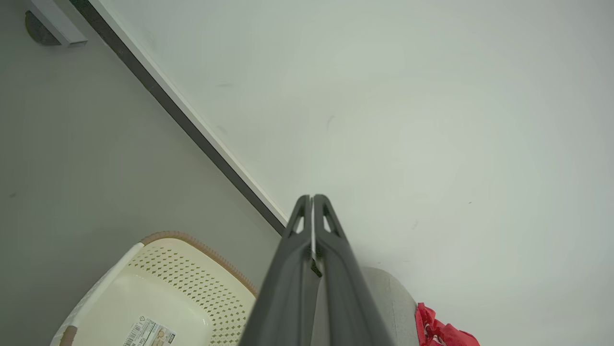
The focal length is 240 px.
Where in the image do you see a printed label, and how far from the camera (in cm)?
(148,332), 40.6 cm

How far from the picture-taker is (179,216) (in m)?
0.554

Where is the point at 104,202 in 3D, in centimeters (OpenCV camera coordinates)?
(-38.3, 3.8, 43.4)

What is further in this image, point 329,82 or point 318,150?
point 318,150

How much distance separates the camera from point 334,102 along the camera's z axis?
0.559 metres

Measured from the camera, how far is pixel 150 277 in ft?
1.438

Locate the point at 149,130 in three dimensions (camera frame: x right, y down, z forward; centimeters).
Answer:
(-38.7, -12.8, 57.0)

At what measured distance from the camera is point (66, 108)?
434 mm

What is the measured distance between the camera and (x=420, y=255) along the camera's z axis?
803 millimetres

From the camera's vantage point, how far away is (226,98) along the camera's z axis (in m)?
0.594

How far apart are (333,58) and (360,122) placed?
158 mm

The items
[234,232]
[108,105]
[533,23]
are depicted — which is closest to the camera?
[533,23]

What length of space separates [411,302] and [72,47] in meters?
1.043

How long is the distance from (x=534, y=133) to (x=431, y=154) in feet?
0.740

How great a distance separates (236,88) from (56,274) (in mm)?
489

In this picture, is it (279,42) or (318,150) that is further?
(318,150)

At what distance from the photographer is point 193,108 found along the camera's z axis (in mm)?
624

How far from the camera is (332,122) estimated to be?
586mm
